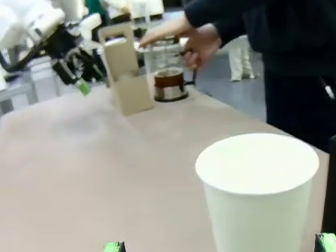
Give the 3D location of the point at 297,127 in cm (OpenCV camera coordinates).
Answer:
(31.1, 0.0, 76.7)

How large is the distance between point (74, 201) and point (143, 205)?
12.3cm

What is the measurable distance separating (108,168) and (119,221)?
0.536 feet

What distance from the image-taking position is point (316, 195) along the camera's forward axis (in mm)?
434

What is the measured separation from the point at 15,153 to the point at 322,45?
2.420 feet

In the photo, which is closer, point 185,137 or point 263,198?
point 263,198

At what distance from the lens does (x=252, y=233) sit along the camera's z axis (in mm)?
214

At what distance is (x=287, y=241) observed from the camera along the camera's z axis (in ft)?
0.727

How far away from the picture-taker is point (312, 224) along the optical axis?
1.245 ft

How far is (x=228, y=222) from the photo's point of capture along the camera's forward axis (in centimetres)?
22.1

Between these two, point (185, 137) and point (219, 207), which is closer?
point (219, 207)

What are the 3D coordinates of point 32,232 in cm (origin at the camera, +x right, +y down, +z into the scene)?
(-20.8, 15.3, 46.0)

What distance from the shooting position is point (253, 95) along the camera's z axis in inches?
153.51

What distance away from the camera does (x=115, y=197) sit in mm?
512

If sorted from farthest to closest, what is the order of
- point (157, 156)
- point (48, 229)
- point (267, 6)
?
point (267, 6) > point (157, 156) > point (48, 229)

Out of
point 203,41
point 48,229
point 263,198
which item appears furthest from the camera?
point 203,41

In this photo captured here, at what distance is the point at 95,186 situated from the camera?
55.4 centimetres

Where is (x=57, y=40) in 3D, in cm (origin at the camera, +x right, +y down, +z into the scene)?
(-25.8, -20.1, 73.5)

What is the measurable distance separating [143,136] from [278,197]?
0.533m

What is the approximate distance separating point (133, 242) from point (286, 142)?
9.81 inches

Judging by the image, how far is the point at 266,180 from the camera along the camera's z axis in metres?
0.264

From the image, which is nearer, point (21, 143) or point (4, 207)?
point (4, 207)

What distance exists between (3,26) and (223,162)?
664 millimetres
